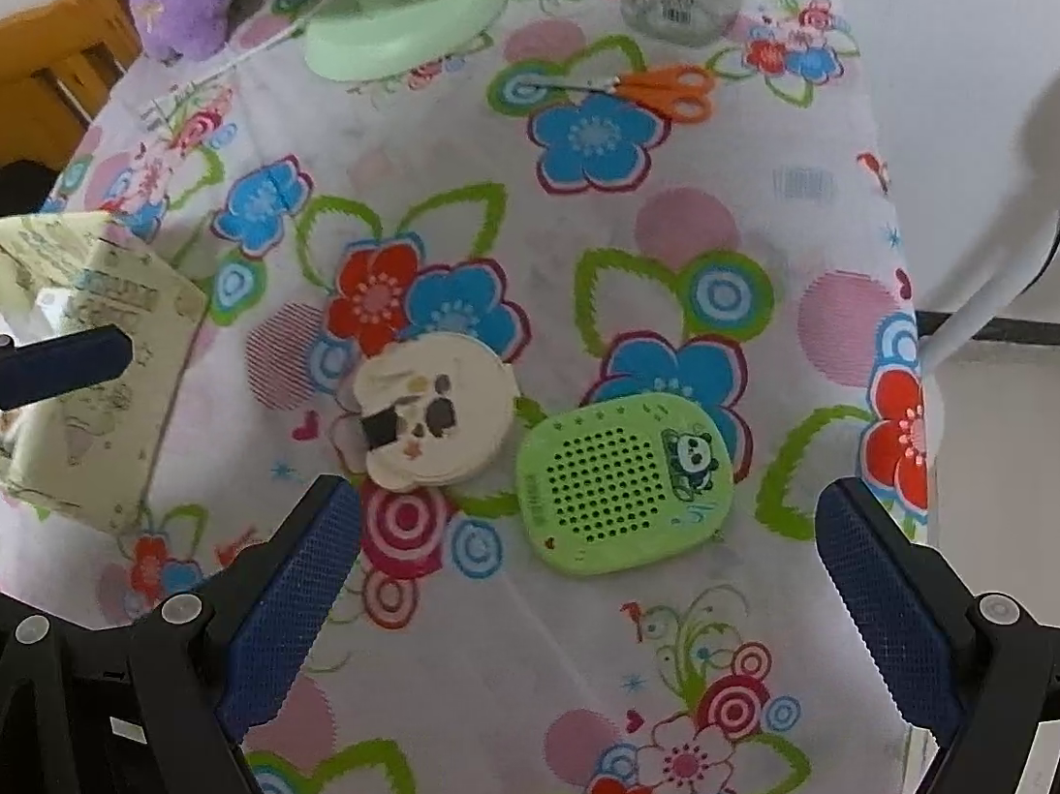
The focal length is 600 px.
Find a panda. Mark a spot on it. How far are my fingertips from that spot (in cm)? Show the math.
Where the fingertips would meet: at (593, 483), depth ≈ 12.9 cm
Panda: at (627, 483), depth ≈ 24.4 cm
Ahead = object depth − fingertip depth = 24.4 − 12.9 = 11.5 cm
Right of the fingertips ≈ 1.5 cm
Down from the fingertips ≈ 3.3 cm
Distance = √(ahead² + right² + down²) = √(11.5² + 1.5² + 3.3²) = 12.1 cm
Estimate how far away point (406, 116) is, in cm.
36.8
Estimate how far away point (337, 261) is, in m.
0.32
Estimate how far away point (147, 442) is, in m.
0.26
